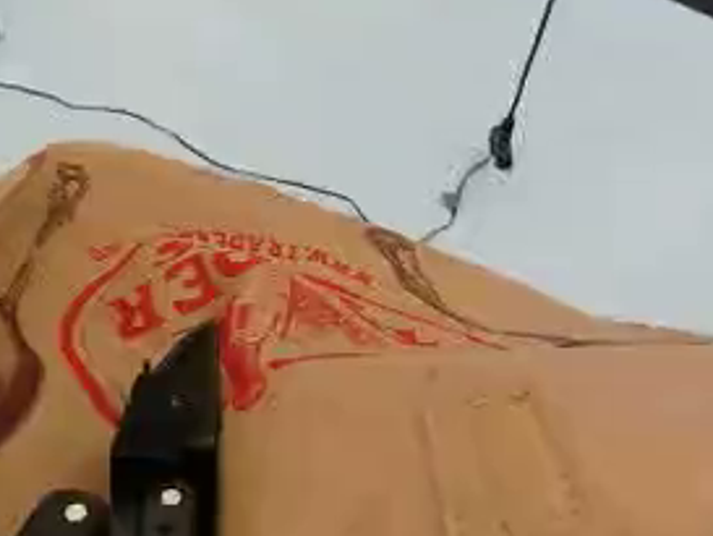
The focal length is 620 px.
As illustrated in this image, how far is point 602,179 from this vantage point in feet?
5.03

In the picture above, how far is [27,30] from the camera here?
62.68 inches

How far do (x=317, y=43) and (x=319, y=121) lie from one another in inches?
13.20

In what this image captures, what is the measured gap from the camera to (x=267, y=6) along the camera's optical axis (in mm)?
1816

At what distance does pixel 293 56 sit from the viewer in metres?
1.67

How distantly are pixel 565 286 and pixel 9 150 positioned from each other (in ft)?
3.98

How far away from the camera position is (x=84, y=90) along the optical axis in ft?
4.82

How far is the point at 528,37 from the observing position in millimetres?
1850

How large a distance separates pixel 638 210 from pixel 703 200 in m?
0.16

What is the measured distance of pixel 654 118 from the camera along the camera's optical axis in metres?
1.71

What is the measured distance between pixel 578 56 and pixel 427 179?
70.7 cm

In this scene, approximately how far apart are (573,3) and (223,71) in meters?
1.10

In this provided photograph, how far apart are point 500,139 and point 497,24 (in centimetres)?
61.8

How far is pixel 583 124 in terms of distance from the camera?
165.7cm

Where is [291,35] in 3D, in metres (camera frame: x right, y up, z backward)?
(-0.185, 0.652, -1.736)

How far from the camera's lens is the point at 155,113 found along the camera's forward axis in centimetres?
145.7

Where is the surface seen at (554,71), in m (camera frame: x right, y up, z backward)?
(0.505, 0.521, -1.789)

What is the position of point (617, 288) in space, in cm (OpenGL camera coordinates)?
(48.2, -3.7, -133.6)
